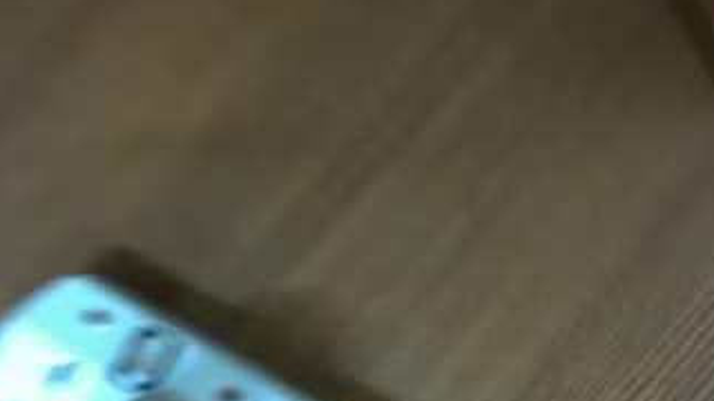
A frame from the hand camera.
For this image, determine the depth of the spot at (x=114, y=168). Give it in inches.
11.0

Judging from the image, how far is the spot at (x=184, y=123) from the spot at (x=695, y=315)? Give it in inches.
7.7

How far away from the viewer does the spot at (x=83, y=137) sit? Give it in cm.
28.3

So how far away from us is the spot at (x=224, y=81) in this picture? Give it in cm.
27.6

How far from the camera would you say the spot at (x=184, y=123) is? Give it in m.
0.276

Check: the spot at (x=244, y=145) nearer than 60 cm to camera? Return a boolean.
True

